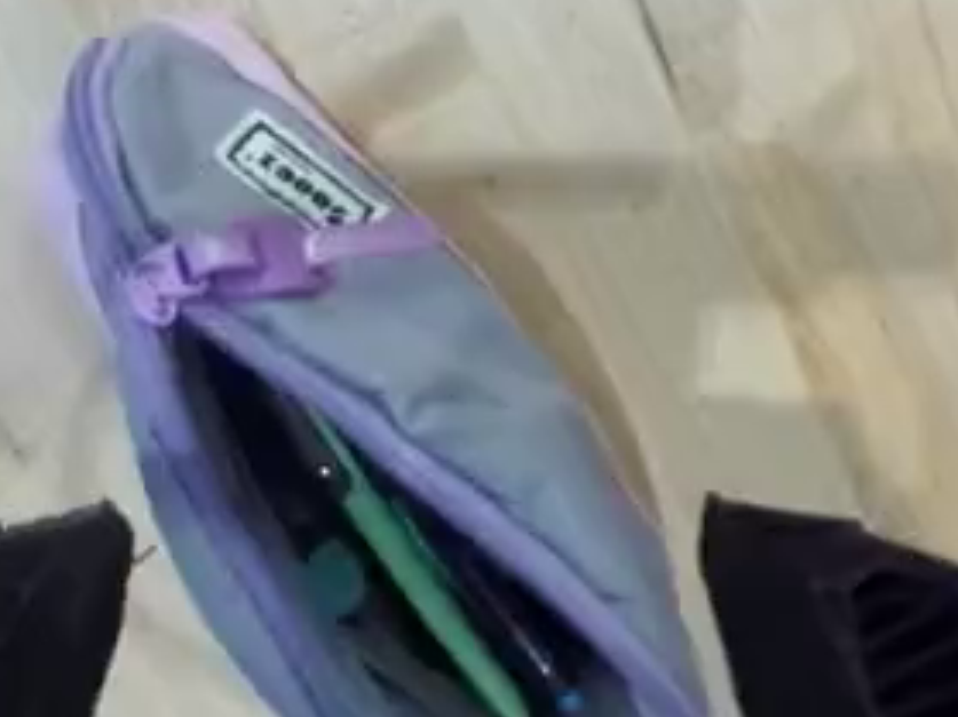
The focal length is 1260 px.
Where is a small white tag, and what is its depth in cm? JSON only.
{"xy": [266, 156], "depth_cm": 28.9}
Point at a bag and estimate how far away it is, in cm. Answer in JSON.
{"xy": [410, 543], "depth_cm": 33.3}
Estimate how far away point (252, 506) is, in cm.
28.1
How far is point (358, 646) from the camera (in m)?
0.319
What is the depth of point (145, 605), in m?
0.374
